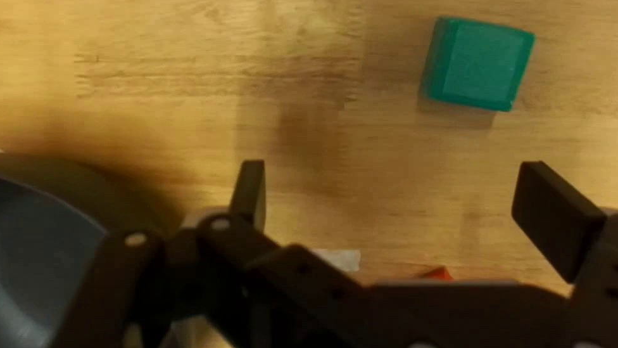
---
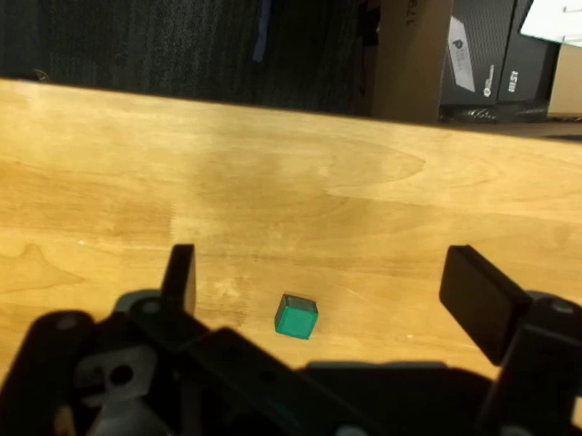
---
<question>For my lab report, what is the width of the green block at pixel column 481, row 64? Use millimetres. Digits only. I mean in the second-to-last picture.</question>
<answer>40</answer>
